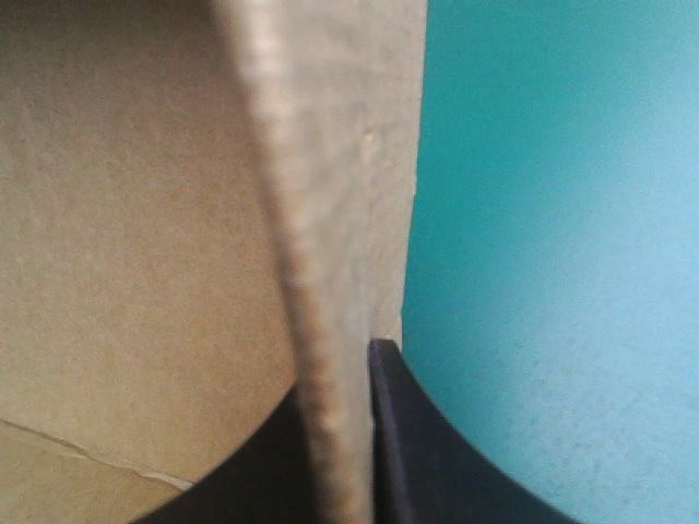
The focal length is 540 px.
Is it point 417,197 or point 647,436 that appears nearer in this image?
point 647,436

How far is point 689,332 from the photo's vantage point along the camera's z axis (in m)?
0.292

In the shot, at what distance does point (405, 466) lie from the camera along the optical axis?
7.2cm

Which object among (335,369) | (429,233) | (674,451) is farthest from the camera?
(429,233)

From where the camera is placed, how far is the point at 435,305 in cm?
33.6

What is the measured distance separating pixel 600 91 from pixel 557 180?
77mm

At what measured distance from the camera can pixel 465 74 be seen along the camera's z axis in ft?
1.353

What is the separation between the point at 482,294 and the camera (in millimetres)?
332

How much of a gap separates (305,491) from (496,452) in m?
0.255

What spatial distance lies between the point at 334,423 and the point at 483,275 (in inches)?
10.44

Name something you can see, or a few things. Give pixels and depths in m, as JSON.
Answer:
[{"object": "smooth teal-green cover", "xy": [546, 218], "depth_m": 0.343}]

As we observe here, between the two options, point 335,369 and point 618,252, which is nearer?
point 335,369

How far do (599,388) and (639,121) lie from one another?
179 mm

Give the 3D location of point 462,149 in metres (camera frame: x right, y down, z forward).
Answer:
(0.081, -0.062, 0.383)

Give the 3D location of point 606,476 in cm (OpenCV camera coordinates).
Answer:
(12.9, 12.0, 27.2)

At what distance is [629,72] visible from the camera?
1.233ft

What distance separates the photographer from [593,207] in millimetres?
338

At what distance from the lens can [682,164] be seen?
33.5cm
